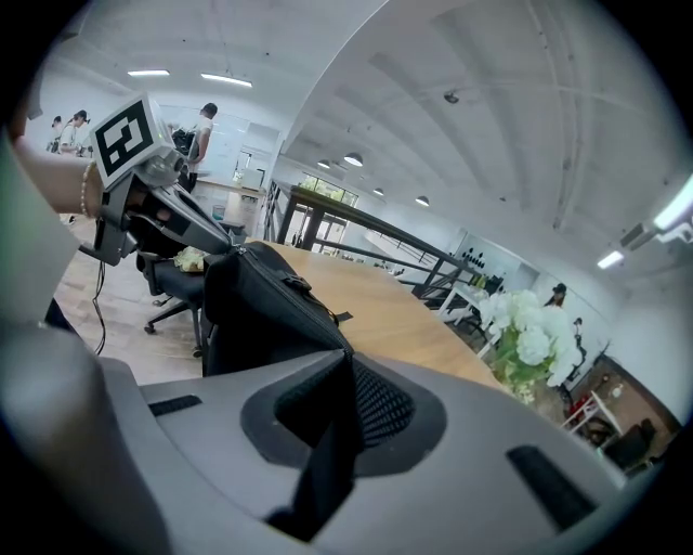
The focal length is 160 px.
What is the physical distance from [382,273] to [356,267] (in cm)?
17.3

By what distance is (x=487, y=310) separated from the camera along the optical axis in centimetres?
21.0

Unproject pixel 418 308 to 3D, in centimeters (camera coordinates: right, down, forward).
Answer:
(30.7, 15.4, 67.4)

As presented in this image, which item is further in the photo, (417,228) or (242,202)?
(417,228)

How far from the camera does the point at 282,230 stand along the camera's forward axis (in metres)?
0.782

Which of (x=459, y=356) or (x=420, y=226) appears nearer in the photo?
(x=459, y=356)

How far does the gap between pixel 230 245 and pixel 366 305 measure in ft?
1.437

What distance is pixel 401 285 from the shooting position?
0.843m

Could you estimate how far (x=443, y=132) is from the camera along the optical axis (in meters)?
2.618

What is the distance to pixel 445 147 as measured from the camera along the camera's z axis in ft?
10.057

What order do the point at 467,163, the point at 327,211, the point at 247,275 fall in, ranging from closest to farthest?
the point at 247,275 → the point at 327,211 → the point at 467,163

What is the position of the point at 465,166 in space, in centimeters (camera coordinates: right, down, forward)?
(309.9, -283.9, 332.0)

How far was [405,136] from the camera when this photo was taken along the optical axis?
3.274 m

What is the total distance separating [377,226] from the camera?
0.983m

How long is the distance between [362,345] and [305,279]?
282 millimetres

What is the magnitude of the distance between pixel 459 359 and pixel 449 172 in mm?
5464

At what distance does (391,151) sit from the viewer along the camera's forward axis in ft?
13.520

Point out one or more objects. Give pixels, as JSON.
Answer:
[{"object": "bag", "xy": [260, 309]}]
